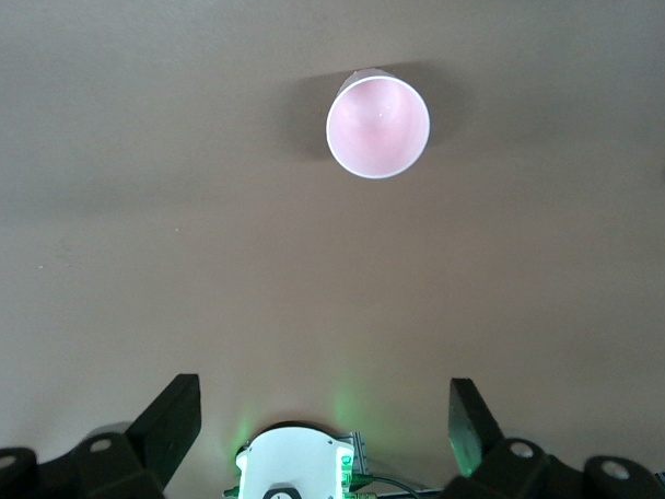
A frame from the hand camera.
Question: Along the tool's up/down axis, how far is the pink cup from the gripper's pointing line?
1) up: 16 centimeters 2) down: 16 centimeters
Answer: 1)

Question: How far to the left or right of where the gripper is pointing is the pink cup?
1) right: 3 centimeters 2) left: 3 centimeters
Answer: 1)

Question: Where along the depth axis is the pink cup, counting from the camera?
1) 39 centimeters 2) 26 centimeters 3) 18 centimeters
Answer: 1)

